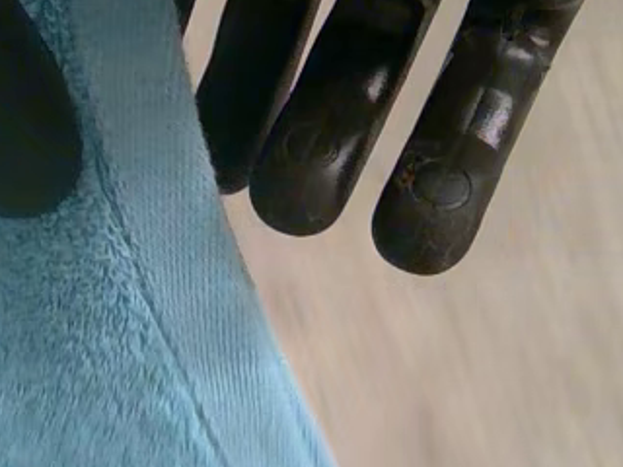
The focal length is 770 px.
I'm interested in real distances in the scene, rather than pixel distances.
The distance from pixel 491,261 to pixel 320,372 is 15.3cm.
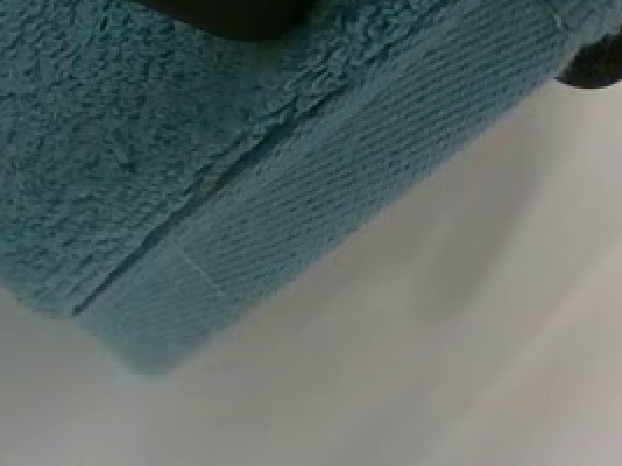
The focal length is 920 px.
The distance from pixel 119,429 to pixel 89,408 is 0.7cm.
